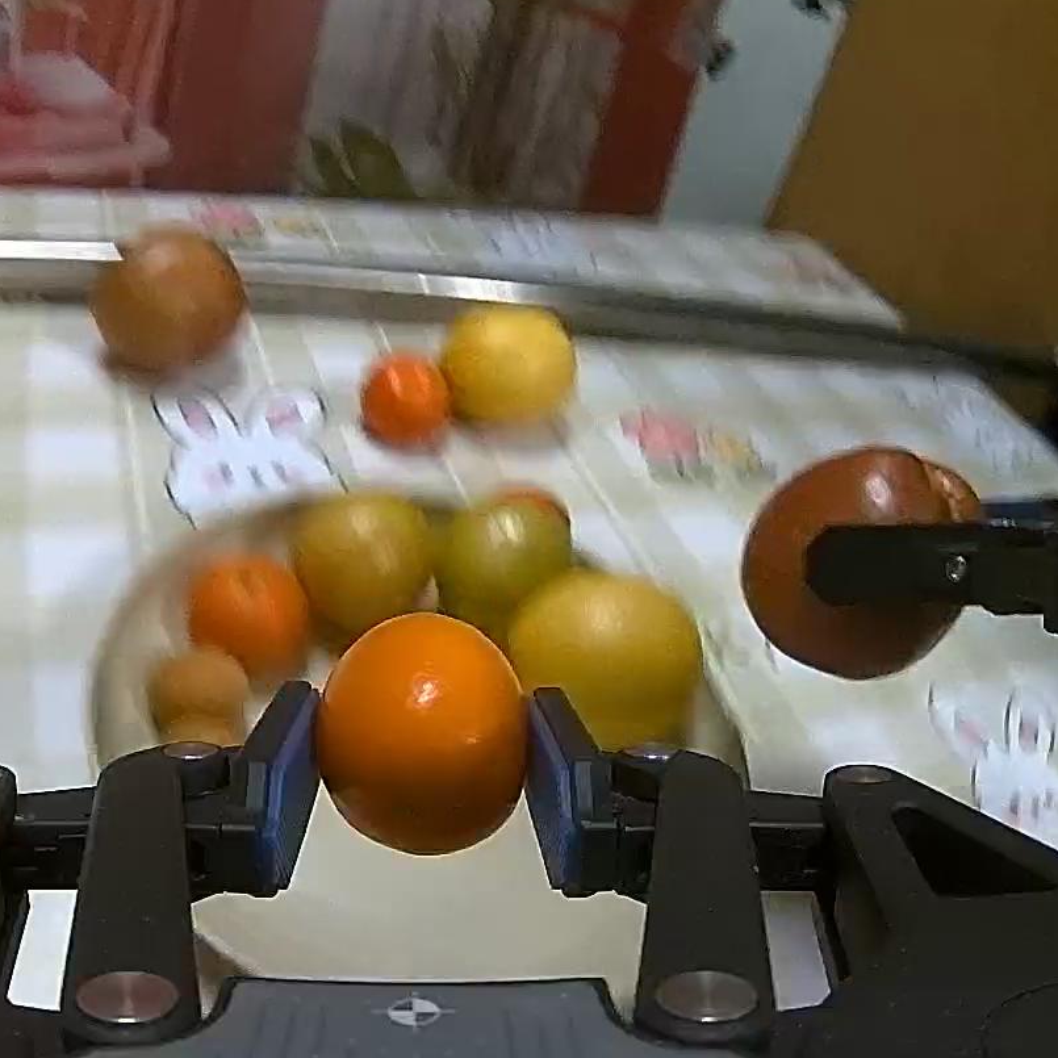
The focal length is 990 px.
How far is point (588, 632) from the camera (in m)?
0.280
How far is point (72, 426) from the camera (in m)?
0.380
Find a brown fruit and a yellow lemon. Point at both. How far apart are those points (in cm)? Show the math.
Brown fruit: at (167, 308), depth ≈ 39.1 cm
Yellow lemon: at (510, 362), depth ≈ 42.0 cm
Gap in the image plane ≈ 14.4 cm
Depth gap = 42.0 − 39.1 = 2.9 cm
Total distance = √(gap in the image plane² + depth gap²) = √(14.4² + 2.9²) = 14.7 cm
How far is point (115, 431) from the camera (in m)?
0.384
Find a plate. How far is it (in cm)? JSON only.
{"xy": [364, 912], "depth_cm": 24.3}
